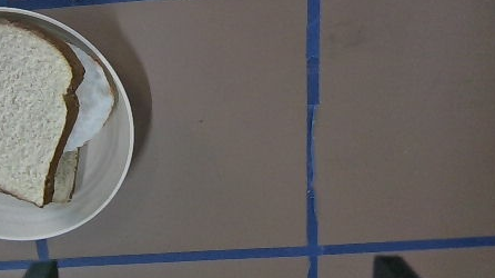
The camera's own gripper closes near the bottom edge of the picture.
Fingertips to the bread located at [8, 116], what's the distance? (Unit: cm)
26.9cm.
